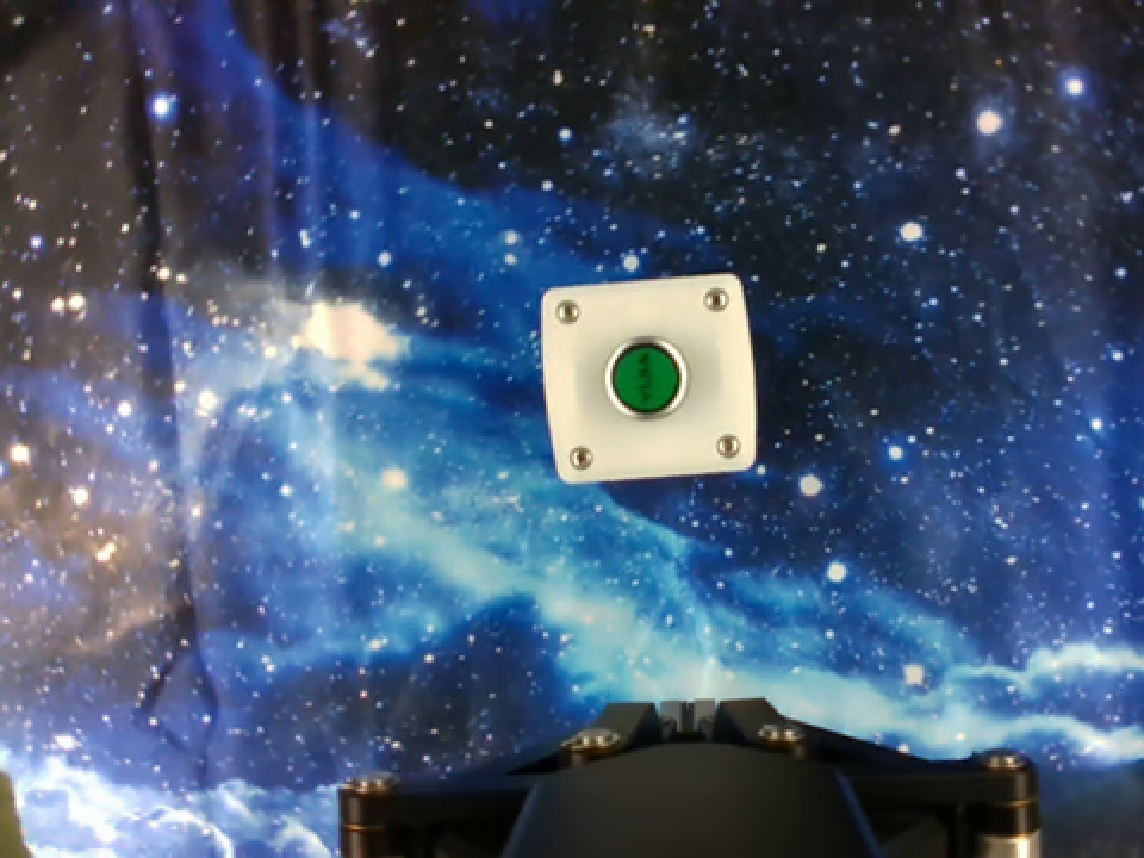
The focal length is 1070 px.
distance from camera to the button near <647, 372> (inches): 14.3
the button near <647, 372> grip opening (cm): 2.5
